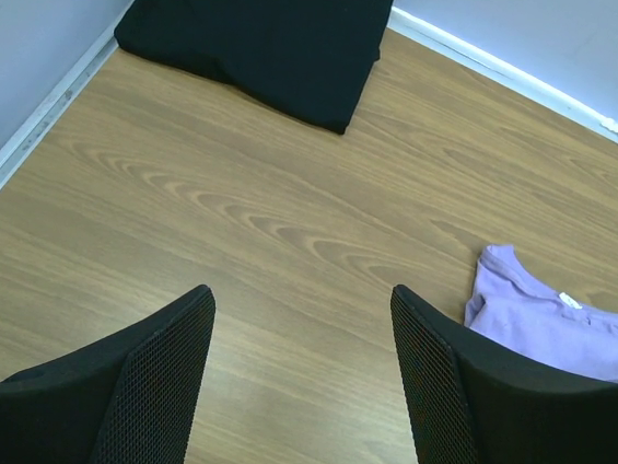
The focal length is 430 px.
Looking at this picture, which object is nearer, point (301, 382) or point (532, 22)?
point (301, 382)

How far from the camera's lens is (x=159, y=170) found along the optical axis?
1.276ft

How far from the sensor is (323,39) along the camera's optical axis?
46.8 centimetres

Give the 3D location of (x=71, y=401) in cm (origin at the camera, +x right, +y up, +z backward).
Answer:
(-3.6, -2.6, -6.5)

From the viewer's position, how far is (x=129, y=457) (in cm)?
8.4

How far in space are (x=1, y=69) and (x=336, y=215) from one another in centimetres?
31.2

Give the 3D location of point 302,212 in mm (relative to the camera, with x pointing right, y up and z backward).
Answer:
(-6, 18, -405)

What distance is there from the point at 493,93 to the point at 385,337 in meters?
0.346

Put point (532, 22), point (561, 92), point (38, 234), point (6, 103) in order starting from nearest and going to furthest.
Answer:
point (38, 234), point (6, 103), point (532, 22), point (561, 92)

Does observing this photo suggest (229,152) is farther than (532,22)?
No

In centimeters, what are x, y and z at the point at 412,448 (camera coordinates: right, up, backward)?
(8.6, -17.9, -34.6)

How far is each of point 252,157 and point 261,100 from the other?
2.57 inches

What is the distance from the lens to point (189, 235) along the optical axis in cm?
37.3

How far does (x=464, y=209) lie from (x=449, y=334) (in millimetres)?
380

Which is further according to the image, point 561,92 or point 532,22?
point 561,92

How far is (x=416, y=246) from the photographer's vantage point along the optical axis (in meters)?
0.419

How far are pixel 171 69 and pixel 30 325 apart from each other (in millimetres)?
268

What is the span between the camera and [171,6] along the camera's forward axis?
43.9 cm

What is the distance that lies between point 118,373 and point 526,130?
0.552m

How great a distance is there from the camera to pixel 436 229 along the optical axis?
0.433 meters

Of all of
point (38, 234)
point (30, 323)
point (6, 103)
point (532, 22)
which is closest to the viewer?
point (30, 323)

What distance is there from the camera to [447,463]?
3.36 inches

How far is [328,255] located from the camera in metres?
0.395
